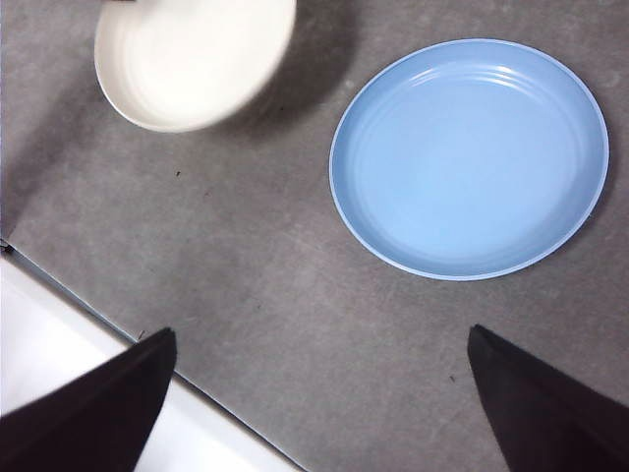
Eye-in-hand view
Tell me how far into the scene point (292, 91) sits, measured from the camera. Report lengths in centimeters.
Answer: approx. 42.9 centimeters
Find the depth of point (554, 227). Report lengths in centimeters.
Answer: approx. 31.0 centimeters
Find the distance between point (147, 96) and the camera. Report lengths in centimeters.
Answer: approx. 44.6 centimeters
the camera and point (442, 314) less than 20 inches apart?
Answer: yes
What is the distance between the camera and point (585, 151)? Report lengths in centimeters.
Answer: approx. 32.1 centimeters
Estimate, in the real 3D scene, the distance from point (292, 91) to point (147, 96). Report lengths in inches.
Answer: approx. 5.8 inches
